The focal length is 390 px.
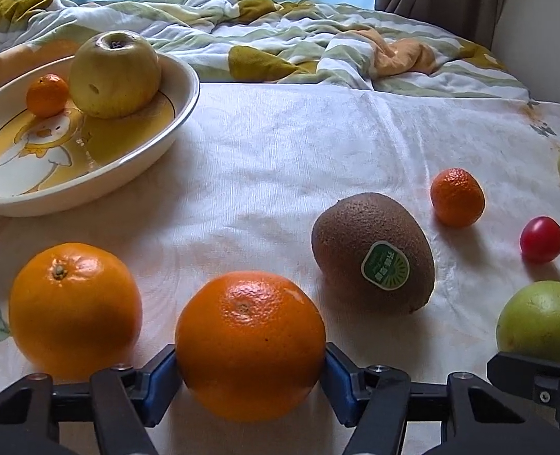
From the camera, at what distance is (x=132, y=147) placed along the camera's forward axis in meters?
0.241

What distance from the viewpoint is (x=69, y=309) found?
12.1 cm

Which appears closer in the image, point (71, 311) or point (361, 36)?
point (71, 311)

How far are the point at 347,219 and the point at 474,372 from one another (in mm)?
98

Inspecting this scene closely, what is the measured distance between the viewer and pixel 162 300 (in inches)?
6.88

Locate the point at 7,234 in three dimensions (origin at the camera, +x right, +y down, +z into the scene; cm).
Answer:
(-16.5, 0.0, 19.1)

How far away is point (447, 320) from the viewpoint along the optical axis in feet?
0.586

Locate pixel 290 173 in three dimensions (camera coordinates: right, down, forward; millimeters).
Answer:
(6, -34, 241)

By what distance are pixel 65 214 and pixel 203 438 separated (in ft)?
0.503

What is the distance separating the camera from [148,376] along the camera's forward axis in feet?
0.332

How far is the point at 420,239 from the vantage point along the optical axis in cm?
16.7

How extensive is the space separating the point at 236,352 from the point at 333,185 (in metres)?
0.150

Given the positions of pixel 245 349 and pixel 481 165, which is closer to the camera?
pixel 245 349

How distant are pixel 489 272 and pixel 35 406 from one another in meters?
0.226

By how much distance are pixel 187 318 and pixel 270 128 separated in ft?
0.606

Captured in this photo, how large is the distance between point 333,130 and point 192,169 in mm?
110

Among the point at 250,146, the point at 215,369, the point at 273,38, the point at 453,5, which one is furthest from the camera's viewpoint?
the point at 453,5

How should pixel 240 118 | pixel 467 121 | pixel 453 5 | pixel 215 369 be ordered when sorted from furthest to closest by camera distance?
pixel 453 5 > pixel 467 121 > pixel 240 118 > pixel 215 369

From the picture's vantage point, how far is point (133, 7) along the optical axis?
30.20 inches

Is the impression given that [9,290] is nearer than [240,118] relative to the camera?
Yes

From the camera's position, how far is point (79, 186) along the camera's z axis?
0.178 metres

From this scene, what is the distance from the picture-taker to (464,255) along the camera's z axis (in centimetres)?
20.8

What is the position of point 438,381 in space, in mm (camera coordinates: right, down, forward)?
(74, 69, 156)
